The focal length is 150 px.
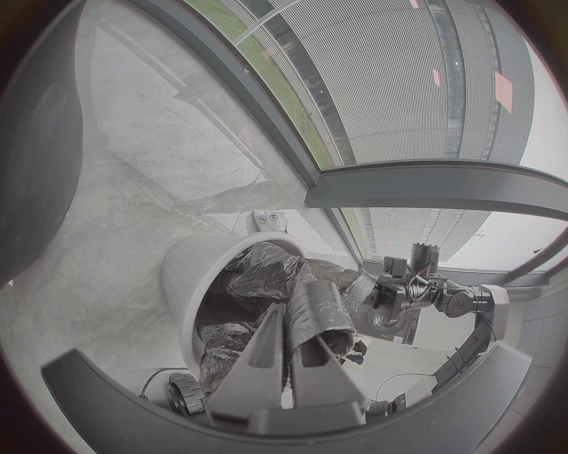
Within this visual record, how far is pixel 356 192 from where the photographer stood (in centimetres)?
53.8

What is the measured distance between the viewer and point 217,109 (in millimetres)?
329

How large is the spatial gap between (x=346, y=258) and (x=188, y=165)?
1.289 metres

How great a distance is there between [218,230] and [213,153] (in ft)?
0.640

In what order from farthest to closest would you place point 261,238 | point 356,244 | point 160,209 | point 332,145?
point 356,244 → point 332,145 → point 160,209 → point 261,238

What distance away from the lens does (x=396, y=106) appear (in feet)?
0.998

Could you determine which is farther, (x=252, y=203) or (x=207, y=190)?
(x=252, y=203)

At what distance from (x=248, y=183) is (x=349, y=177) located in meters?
0.409

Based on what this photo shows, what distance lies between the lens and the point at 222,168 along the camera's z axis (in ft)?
1.203

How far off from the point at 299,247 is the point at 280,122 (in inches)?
17.75

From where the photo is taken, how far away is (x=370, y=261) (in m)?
1.625

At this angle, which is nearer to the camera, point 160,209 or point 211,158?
point 160,209

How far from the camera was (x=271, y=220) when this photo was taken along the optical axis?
0.439 metres

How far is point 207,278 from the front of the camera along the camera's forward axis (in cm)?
11.6

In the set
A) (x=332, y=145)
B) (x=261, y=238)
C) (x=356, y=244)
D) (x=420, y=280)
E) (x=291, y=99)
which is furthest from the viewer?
(x=356, y=244)

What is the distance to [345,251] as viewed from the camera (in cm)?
122.2

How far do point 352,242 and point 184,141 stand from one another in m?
1.266

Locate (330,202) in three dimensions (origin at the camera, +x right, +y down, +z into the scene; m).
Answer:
(0.189, -0.103, 0.617)

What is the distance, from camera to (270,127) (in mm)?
454

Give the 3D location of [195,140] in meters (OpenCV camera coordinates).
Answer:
(-0.208, -0.204, 0.300)

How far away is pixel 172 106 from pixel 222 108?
0.461ft

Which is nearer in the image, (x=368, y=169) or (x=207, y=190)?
(x=207, y=190)

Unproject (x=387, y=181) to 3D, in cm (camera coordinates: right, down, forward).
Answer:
(37.2, -16.5, 47.7)
